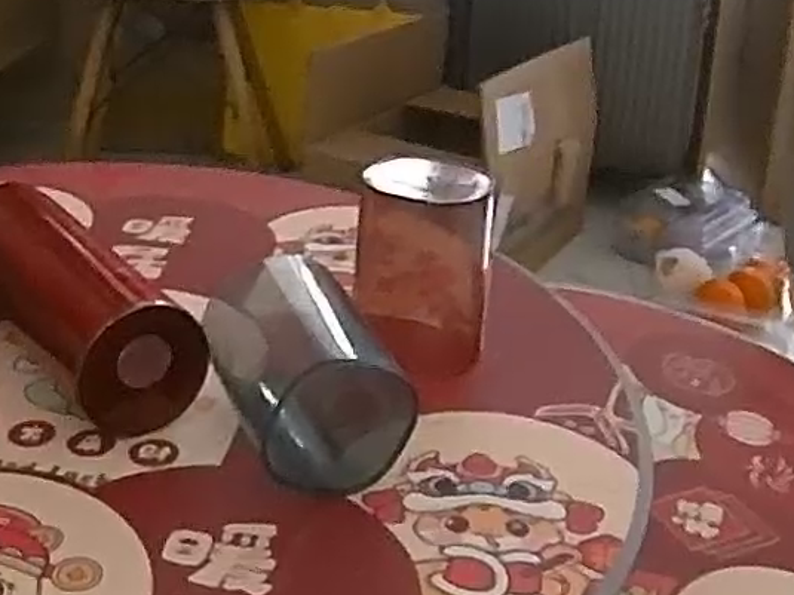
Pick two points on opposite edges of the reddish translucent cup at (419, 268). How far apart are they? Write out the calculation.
Actual span ≈ 6.4 cm
Opposite edges: (357, 263), (488, 274)
Apparent span = √((488 - 357)² + (274 - 263)²) = 131 px
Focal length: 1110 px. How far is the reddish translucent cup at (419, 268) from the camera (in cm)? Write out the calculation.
Depth = focal length · actual span / apparent span = 1110 · 6.4 / 131 = 54.2 cm
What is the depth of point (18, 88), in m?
2.070
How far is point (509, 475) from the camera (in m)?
0.468
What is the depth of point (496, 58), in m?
1.832
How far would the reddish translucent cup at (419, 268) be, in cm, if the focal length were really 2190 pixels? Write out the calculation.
Depth = focal length · actual span / apparent span = 2190 · 6.4 / 131 = 107.0 cm
